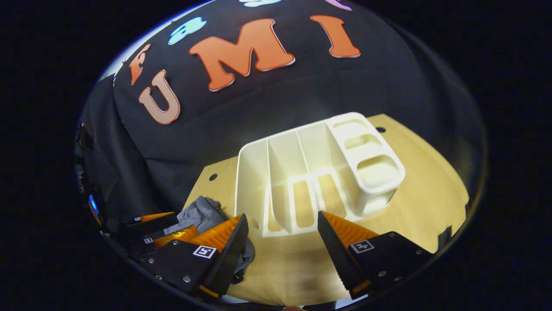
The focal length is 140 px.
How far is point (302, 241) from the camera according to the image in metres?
0.257

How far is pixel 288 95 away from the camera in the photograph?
1.555 feet

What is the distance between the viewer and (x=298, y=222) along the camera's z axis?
11.92 inches

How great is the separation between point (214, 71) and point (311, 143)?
1.486 ft

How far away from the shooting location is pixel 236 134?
2.033 ft

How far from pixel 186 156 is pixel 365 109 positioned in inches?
39.48

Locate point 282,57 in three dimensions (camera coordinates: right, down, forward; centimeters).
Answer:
(2.0, -39.2, 34.9)

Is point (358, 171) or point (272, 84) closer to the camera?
point (358, 171)

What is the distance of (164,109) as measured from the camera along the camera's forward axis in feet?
1.540

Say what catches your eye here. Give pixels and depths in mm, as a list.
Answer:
- schoolbag (205, 214): 373 mm

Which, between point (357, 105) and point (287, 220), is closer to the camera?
point (287, 220)

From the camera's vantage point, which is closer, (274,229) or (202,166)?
(274,229)

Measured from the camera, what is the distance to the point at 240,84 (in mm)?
432

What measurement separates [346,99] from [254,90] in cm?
37.3

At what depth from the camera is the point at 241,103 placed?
19.55 inches

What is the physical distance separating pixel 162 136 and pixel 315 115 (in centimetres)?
82.1

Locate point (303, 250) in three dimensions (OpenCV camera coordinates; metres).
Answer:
(0.059, 0.228, 0.237)

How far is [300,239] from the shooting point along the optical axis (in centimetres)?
26.3
